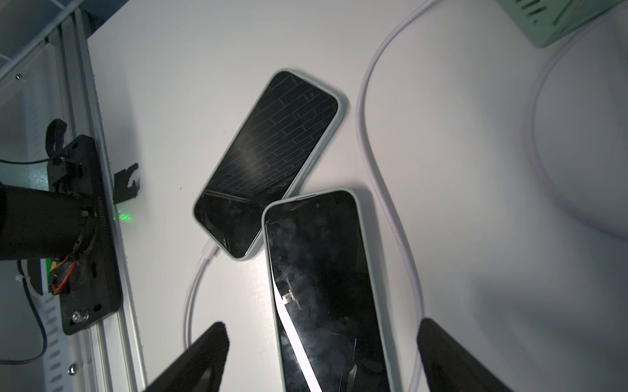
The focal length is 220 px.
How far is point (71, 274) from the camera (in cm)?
22.7
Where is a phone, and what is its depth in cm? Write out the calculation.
Position in the image: (293, 120)
Endpoints: (215, 240), (317, 81)
Apparent span = √((317 − 215)² + (240 − 81)²) = 189 px
Actual span ≈ 15.3 cm
Distance = focal length × actual span / apparent span = 220 × 15.3 / 189 = 17.8 cm
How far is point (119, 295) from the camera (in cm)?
22.1
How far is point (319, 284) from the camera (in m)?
0.160
